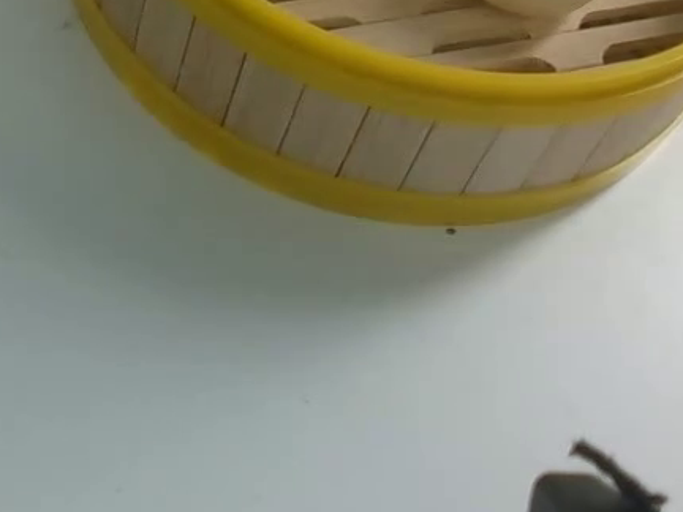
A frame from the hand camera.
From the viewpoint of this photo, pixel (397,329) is 41 centimeters away.
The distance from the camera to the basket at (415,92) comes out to 37 centimeters.
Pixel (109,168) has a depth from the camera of 41 centimeters.
